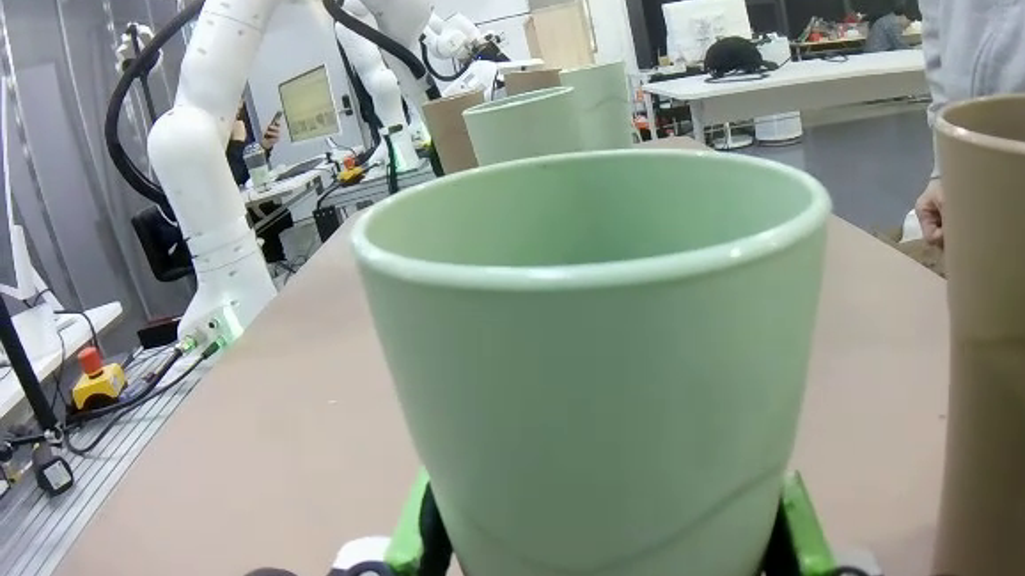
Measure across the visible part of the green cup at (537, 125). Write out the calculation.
Physical size ≈ 8.0 cm
Opposite edges: (470, 139), (576, 117)
Apparent size = √((576 − 470)² + (139 − 117)²) = 108 px
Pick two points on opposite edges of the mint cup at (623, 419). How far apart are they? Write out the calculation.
Physical size ≈ 5.7 cm
Opposite edges: (407, 416), (795, 423)
Apparent size = √((795 − 407)² + (423 − 416)²) = 388 px
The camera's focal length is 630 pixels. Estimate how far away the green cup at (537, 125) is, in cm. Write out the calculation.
Depth = focal length × physical size / apparent size = 630 × 8.0 / 108 = 46.7 cm
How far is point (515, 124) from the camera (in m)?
0.442
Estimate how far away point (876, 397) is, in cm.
29.9
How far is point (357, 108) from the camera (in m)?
3.274
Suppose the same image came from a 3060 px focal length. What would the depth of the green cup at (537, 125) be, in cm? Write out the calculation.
Depth = focal length × physical size / apparent size = 3060 × 8.0 / 108 = 226.7 cm
